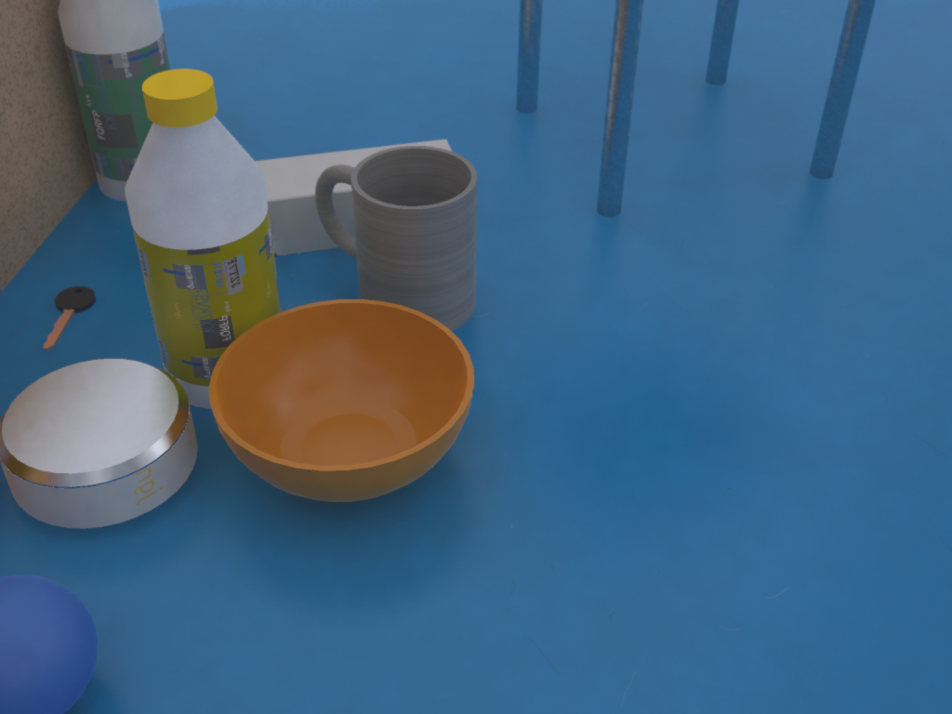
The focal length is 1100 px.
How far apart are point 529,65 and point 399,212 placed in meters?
0.279

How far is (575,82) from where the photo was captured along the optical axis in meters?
0.844

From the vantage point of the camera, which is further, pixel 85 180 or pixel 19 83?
pixel 85 180

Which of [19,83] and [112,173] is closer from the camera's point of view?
[19,83]

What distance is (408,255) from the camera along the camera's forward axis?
0.563m

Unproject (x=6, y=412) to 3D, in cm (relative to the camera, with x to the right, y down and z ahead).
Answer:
(-21.2, 2.5, 49.6)

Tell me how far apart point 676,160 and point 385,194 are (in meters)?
0.242

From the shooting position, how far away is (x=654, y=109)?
0.810m

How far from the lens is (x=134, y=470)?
1.554 feet

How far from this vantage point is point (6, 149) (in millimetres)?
616

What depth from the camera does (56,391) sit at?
0.507 meters

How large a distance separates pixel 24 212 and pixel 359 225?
0.216 m

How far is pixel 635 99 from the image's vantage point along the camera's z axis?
2.696 feet

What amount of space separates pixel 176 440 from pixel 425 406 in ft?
0.391

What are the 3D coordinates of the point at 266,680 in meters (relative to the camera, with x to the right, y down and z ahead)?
(-0.082, 0.126, 0.429)

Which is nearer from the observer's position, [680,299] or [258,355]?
[258,355]

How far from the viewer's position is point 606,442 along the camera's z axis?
53.5 centimetres
